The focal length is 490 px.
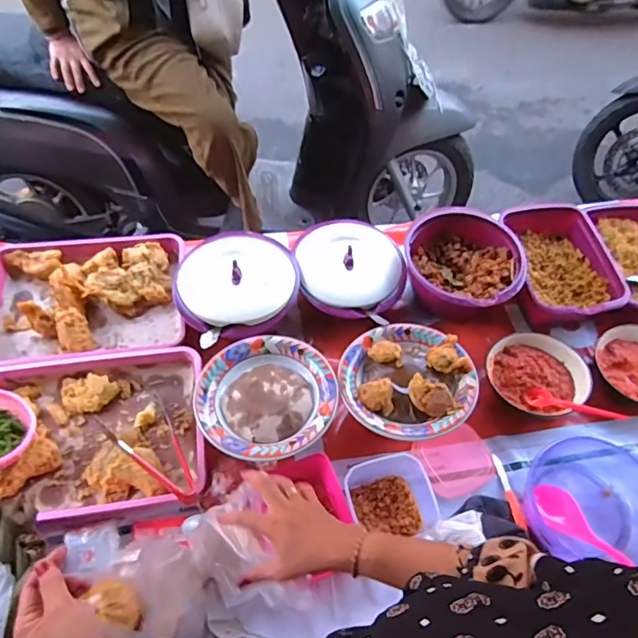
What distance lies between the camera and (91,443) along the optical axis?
2.618 ft

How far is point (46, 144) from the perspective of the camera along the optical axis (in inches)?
55.69

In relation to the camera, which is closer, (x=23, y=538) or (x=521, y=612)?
(x=521, y=612)

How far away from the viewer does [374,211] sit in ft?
6.061

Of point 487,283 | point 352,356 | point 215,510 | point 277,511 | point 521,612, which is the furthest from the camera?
point 487,283

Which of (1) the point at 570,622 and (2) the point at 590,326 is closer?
(1) the point at 570,622

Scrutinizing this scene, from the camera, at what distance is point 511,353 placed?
0.873 meters

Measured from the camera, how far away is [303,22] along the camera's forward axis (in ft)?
4.451

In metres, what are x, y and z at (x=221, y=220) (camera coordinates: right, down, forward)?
(-0.294, -0.284, 1.578)

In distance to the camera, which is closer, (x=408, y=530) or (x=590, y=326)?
(x=408, y=530)

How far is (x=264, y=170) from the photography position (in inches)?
73.08

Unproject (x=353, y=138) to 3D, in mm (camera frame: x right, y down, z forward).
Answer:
(99, -485, 1463)

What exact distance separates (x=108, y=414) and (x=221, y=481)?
9.79 inches

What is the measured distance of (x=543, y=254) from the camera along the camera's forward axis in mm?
1040

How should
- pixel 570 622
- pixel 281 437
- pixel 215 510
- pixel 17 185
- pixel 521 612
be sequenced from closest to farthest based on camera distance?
pixel 570 622
pixel 521 612
pixel 215 510
pixel 281 437
pixel 17 185

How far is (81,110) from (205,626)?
1.236 meters

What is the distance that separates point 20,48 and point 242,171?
1.953ft

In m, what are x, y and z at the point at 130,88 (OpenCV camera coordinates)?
(-0.444, -0.532, 1.289)

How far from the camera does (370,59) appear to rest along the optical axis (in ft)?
4.311

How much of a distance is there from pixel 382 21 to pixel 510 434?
3.489 feet

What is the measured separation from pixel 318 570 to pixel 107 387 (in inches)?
20.51

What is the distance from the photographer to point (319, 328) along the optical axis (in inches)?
38.13

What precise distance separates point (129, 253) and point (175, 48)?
561 millimetres
